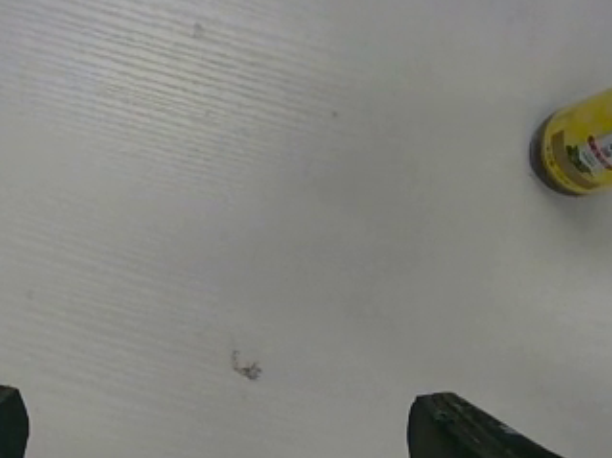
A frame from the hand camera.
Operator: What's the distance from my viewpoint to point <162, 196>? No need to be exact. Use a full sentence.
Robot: From where the picture was taken, point <162, 196> is about 14in away.
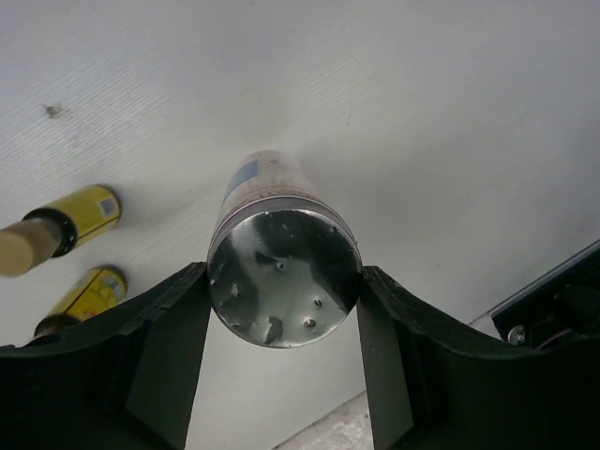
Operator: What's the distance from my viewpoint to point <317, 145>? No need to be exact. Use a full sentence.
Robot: From where the picture was taken, point <317, 145> is about 15in away.
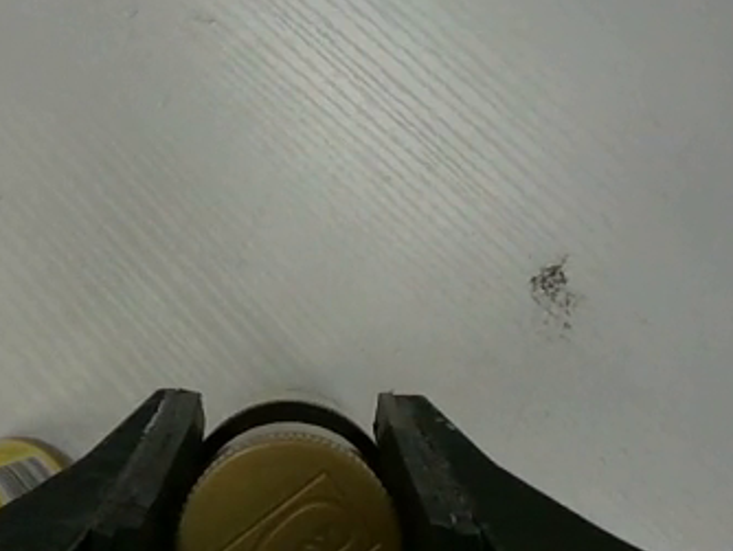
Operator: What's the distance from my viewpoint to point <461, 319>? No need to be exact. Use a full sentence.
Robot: From where the picture was taken, point <461, 319> is about 10in away.
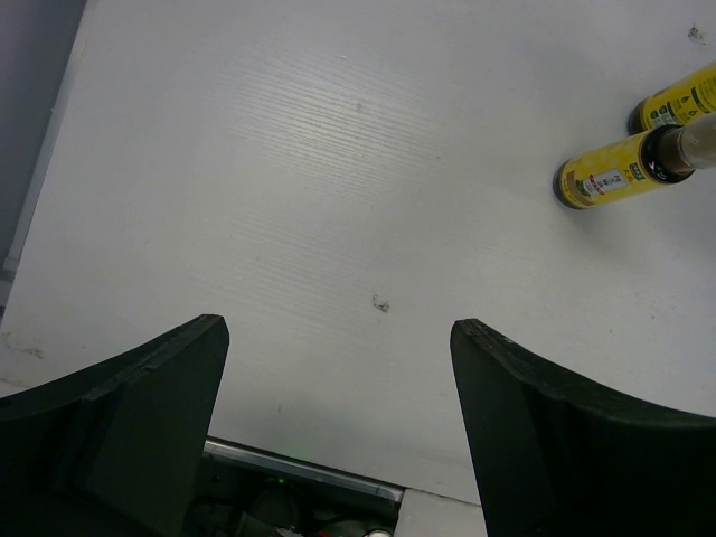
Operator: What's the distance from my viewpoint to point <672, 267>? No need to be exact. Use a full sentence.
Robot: From where the picture was taken, point <672, 267> is about 15in away.
